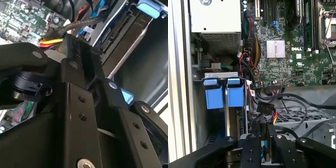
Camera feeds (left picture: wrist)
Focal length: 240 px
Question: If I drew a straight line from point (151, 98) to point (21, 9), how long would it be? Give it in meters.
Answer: I get 0.204 m.

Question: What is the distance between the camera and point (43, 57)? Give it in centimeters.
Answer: Looks like 11.1 cm.

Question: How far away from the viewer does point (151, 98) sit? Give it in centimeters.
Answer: Point (151, 98) sits about 21.7 cm away.

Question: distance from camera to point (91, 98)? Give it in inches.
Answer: Looks like 3.9 in.

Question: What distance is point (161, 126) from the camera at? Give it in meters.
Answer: About 0.114 m.

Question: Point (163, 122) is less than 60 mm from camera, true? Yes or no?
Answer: no

